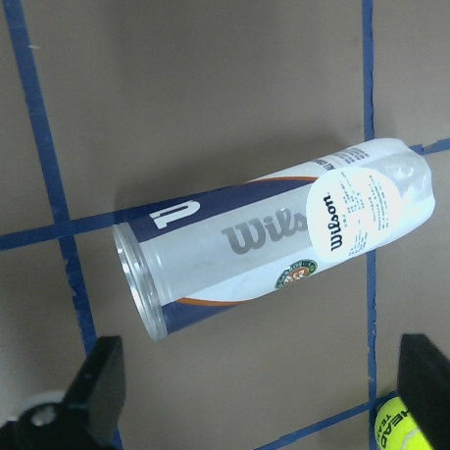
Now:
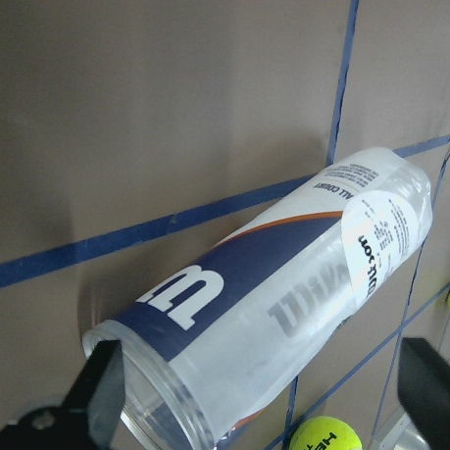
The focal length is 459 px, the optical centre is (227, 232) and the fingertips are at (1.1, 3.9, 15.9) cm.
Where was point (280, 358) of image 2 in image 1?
[225, 266]
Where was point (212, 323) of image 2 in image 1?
[177, 228]
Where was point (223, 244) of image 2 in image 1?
[217, 189]
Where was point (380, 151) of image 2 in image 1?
[388, 140]
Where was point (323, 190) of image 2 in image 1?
[313, 163]
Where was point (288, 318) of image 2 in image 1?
[238, 239]
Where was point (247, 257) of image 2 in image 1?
[224, 196]
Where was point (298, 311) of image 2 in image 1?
[249, 237]
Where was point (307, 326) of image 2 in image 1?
[256, 251]
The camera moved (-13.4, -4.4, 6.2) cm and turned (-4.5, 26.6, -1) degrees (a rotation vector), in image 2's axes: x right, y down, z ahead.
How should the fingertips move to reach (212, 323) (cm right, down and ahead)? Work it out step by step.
Same point in image 1: (177, 228)
Lens distortion: small
With the camera's turn undone = (177, 228) rotated by (4.5, -26.6, 1) degrees = (-69, 184)
Disparity in x = -69 - 212 = -281 px
Pixels from centre = -69 - 227 = -296 px
Depth = (focal length · move right - pixels from centre · move ahead) / disparity = (459 · (-13.4) - (-296) · 6.2) / (-281) = (-6150.6 - (-1835.2)) / (-281) = -4315.4 / (-281) = 15.4 cm
Right of the camera = (x - centre x) · depth / focal length = (212 - 227) · 15.4 / 459 = -0.5 cm
Down from the camera = (y - centre y) · depth / focal length = (323 - 232) · 15.4 / 459 = 3.1 cm
Offset = (right, down, depth) - fingertips = (-0.5, 3.1, 15.4) - (1.1, 3.9, 15.9) = (-1.6, -0.8, -0.5) cm
If I closed now, would that point be between the fingertips? yes
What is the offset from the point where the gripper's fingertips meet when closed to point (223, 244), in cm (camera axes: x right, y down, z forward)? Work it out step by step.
Same point in image 1: (217, 189)
Lens distortion: small
With the camera's turn undone = (217, 189) rotated by (4.5, -26.6, 1) degrees = (-16, 141)
Disparity in x = -16 - 223 = -239 px
Pixels from centre = -16 - 227 = -243 px
Depth = (focal length · move right - pixels from centre · move ahead) / disparity = (459 · (-13.4) - (-243) · 6.2) / (-239) = (-6150.6 - (-1506.6)) / (-239) = -4644 / (-239) = 19.4 cm
Right of the camera = (x - centre x) · depth / focal length = (223 - 227) · 19.4 / 459 = -0.2 cm
Down from the camera = (y - centre y) · depth / focal length = (244 - 232) · 19.4 / 459 = 0.5 cm
Offset = (right, down, depth) - fingertips = (-0.2, 0.5, 19.4) - (1.1, 3.9, 15.9) = (-1.3, -3.4, 3.5) cm
If I closed now, would that point be between the fingertips? no
